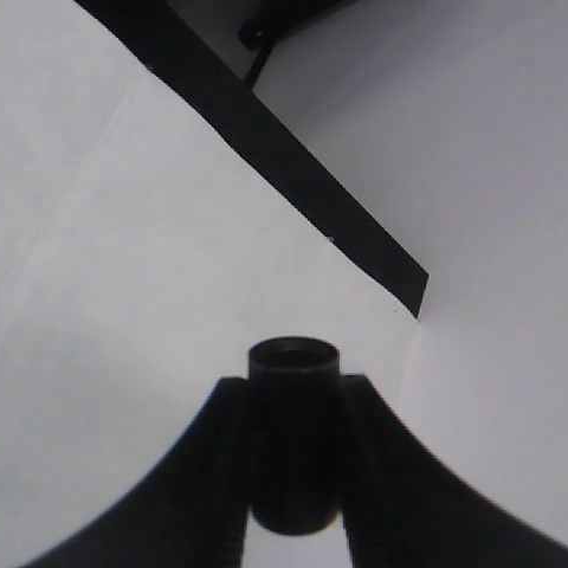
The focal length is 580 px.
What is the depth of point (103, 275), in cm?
39.3
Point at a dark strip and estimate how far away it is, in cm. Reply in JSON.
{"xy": [265, 154], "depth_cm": 50.9}
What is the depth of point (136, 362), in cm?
40.2
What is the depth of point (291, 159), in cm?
53.1
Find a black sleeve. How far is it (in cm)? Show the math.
Position in the image: (292, 433)
Endpoints: (296, 337), (296, 536)
Span in the image = 536 - 337 = 199 px
Actual span: about 3.8 cm
Distance from the camera = focal length * actual span / span in the image = 580 * 3.8 / 199 = 11.1 cm
